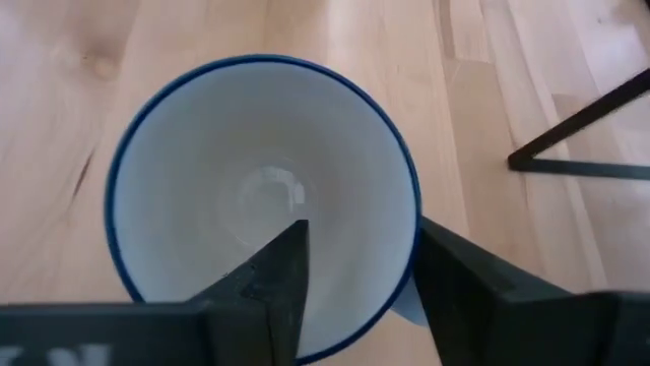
In this photo, of pixel (430,195) and pixel (235,282), the more distant one is pixel (430,195).
Pixel (235,282) lies at a distance from pixel (575,280) of about 23.4 centimetres.
Of pixel (567,189) and pixel (38,175), the more distant from the viewpoint is pixel (567,189).
